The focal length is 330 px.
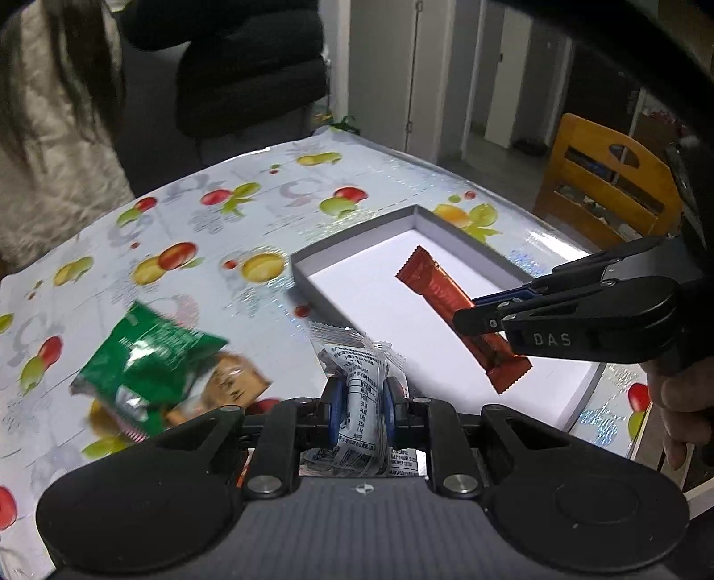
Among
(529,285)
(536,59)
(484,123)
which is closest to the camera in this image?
(529,285)

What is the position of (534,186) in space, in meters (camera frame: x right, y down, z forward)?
(1.457, -1.007, 2.432)

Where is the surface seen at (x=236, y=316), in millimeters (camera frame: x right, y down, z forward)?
(-135, 12, 338)

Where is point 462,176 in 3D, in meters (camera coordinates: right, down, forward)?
(0.798, -1.027, 2.433)

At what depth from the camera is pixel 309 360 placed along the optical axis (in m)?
0.304

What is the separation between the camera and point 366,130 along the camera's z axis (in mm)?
2713

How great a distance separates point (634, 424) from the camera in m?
0.244

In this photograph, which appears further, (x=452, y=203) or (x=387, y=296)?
(x=452, y=203)

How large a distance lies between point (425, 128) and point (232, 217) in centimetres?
236.7

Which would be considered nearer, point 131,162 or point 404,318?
point 404,318

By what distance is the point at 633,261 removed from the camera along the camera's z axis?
135 millimetres

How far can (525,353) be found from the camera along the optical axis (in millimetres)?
144

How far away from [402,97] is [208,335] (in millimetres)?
2666

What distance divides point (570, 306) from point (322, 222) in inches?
15.20

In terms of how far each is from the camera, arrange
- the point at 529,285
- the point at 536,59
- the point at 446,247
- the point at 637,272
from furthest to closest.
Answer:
the point at 536,59 > the point at 446,247 > the point at 529,285 > the point at 637,272

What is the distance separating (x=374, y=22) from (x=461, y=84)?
0.883m

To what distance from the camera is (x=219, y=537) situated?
4.2 cm

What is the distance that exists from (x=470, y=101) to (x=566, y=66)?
1.880 m

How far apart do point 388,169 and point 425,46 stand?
7.045 ft

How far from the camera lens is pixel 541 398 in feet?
0.898

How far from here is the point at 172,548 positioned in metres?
0.036

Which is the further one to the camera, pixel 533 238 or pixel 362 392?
pixel 533 238

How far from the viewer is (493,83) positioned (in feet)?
8.958
